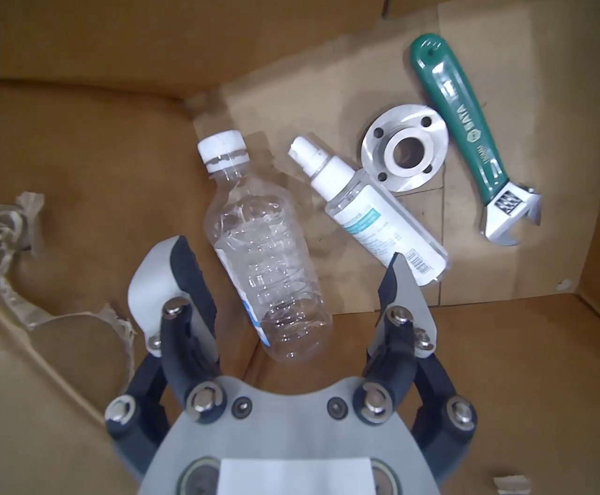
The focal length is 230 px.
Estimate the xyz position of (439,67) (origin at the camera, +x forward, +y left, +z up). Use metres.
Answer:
(0.122, -0.086, 0.106)

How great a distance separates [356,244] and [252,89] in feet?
0.480

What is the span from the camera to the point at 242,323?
19.9 centimetres

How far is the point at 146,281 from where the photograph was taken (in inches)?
3.38

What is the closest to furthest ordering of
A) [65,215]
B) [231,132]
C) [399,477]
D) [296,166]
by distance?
[399,477] → [65,215] → [231,132] → [296,166]

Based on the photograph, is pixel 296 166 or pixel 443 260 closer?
pixel 443 260

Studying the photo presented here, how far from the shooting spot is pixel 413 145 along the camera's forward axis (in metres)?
0.147

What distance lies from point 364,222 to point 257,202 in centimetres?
7.3

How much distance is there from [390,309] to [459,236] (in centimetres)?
12.8

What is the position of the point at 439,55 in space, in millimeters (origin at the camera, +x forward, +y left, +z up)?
(120, -85, 112)

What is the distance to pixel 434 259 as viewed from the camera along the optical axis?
15.2 centimetres

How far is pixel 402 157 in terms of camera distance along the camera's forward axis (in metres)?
0.154

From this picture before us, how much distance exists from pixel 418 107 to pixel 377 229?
81 mm

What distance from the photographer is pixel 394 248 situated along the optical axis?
5.96 inches

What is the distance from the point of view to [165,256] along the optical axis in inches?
3.68

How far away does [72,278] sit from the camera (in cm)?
9.4

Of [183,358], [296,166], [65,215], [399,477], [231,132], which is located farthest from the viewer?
[296,166]

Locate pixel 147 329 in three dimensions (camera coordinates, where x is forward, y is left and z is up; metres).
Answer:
(0.083, 0.055, -0.030)

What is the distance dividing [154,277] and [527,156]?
23.2 centimetres

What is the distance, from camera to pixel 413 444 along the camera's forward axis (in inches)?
1.95

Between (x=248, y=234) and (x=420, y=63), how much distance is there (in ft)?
0.485

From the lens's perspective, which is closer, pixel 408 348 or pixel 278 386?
pixel 408 348

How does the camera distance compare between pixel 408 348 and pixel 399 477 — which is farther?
pixel 408 348
